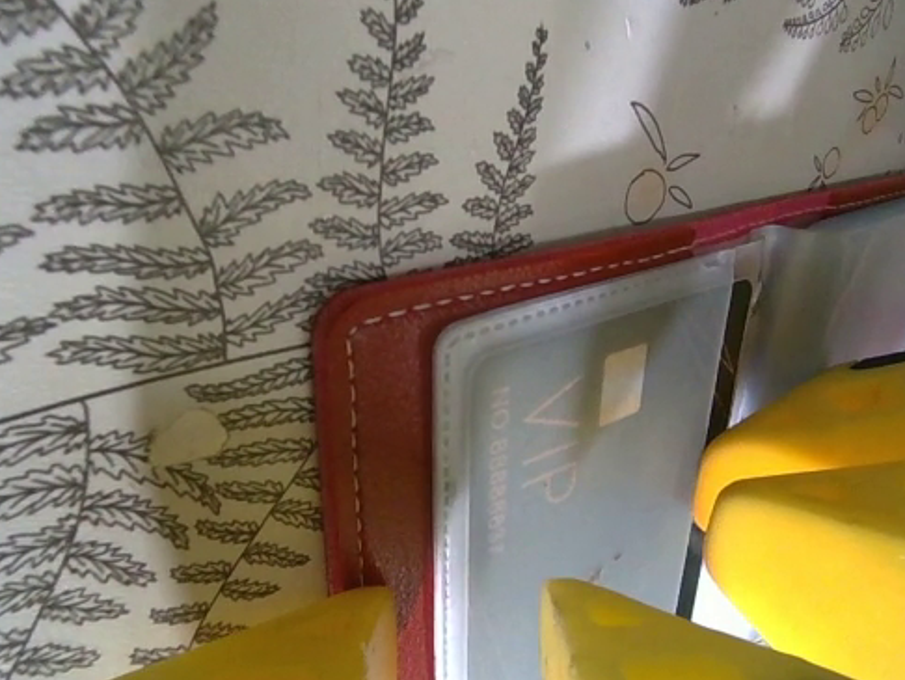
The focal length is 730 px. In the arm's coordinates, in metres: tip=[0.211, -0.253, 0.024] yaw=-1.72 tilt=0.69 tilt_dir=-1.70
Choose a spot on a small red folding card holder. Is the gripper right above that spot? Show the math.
Small red folding card holder: at (377, 332)
Going straight down, the gripper lands at: (445, 597)
Error right in the image ≈ -0.007 m
Error up in the image ≈ 0.040 m
Image right, in the arm's axes = (cos(yaw), sin(yaw)) = (cos(-1.72), sin(-1.72)) = (-0.149, -0.989)
Image up, in the arm's axes = (-sin(yaw), cos(yaw)) = (0.989, -0.149)
Move = error right × image right + error up × image up = -0.007 × (-0.149, -0.989) + 0.040 × (0.989, -0.149) = (0.041, 0.001) m
Goal = tip + move = (0.211, -0.253) + (0.041, 0.001) = (0.252, -0.252) m
Distance to move = √(0.041² + 0.001²) = 0.041 m
Lined up (within 0.02 m)? 0.041 ≥ 0.02, so no
